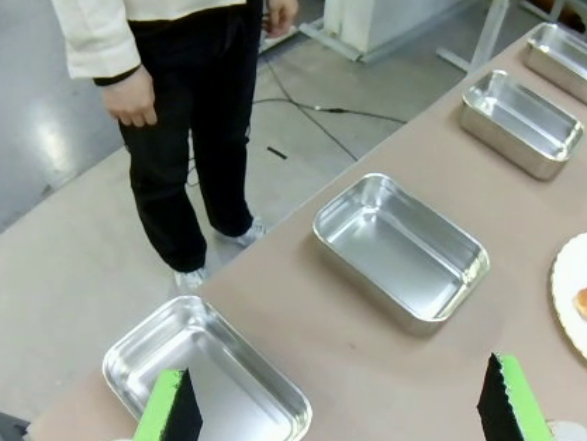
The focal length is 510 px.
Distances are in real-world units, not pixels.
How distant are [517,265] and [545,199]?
5.42 inches

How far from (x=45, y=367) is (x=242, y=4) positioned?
3.911 feet

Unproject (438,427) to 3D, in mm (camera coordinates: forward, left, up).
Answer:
(481, -149, -212)

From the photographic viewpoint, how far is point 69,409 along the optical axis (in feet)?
1.563

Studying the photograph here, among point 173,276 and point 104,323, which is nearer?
point 104,323

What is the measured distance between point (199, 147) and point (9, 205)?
3.250ft

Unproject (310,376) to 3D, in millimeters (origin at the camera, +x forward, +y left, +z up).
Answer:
(511, -17, -161)

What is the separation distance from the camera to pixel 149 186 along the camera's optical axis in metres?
1.192

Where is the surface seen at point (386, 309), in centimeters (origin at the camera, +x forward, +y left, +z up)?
(54.5, -10.1, -9.6)

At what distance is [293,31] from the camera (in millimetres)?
2419

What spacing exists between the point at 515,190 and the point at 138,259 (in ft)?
4.192

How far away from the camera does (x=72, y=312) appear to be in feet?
4.967

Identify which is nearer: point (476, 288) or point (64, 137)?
point (476, 288)

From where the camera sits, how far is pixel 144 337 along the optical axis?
1.551 feet

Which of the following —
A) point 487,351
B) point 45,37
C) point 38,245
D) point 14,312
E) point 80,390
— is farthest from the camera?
point 45,37

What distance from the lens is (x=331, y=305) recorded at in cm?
56.1

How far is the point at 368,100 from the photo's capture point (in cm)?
214.0

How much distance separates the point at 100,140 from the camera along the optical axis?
1.954 metres

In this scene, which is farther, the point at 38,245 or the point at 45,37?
the point at 45,37

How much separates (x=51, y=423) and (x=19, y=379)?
3.645ft

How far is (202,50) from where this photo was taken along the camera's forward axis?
0.877 m

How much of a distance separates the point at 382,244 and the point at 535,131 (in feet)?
1.183

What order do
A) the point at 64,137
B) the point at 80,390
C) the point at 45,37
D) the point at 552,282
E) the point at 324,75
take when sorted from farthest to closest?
the point at 45,37 > the point at 324,75 > the point at 64,137 > the point at 552,282 > the point at 80,390
